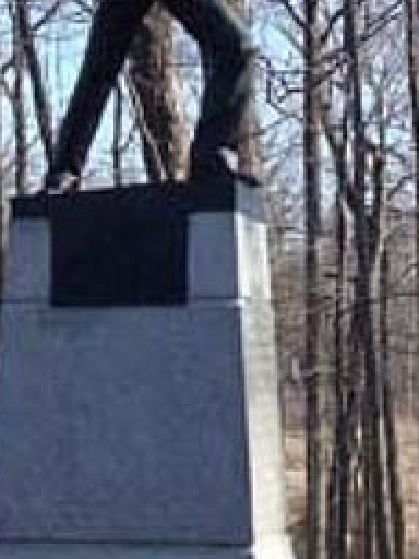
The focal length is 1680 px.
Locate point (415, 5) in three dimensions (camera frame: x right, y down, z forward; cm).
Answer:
(222, -294, 1815)

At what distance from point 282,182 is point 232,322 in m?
16.4

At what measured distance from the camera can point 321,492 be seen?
1956cm

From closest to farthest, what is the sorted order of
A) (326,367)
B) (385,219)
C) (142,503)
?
(142,503)
(326,367)
(385,219)

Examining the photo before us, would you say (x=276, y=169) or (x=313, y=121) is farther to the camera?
(x=276, y=169)

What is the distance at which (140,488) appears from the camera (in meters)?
5.73

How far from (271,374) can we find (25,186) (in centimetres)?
1392

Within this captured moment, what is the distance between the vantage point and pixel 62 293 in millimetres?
5926

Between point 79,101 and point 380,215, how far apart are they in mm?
12129

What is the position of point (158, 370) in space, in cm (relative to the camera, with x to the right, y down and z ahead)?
(-18, 31, 579)

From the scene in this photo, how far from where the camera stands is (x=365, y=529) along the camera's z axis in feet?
59.5

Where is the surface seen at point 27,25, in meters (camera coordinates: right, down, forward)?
(-2.00, -2.79, 18.38)

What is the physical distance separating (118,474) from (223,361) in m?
0.53

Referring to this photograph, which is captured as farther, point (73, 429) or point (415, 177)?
point (415, 177)

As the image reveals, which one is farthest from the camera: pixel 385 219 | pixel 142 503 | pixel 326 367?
pixel 385 219

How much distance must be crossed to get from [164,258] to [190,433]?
2.04 ft

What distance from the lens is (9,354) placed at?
5.93 metres

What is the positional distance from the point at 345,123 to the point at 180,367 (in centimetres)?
1339

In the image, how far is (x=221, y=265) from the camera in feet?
19.1

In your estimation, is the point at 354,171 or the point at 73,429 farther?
the point at 354,171

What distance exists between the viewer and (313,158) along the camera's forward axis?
56.6 ft

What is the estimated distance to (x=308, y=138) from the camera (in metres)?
17.1

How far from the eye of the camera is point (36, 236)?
19.7 ft
